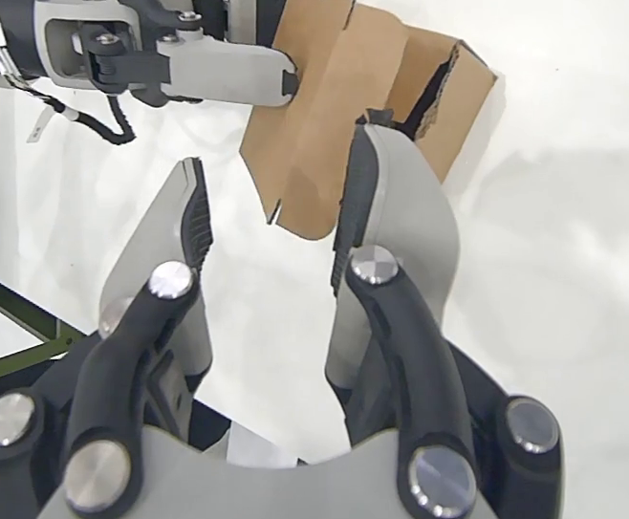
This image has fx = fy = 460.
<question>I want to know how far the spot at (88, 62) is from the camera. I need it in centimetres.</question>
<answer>Roughly 16.9 cm</answer>
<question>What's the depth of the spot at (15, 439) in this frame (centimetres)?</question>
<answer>Roughly 7.1 cm</answer>
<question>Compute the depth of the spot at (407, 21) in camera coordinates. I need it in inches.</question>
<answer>Roughly 9.6 in</answer>
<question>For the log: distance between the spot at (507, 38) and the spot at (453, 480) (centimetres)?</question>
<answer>Roughly 22.7 cm</answer>
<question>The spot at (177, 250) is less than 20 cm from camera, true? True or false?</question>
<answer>True</answer>
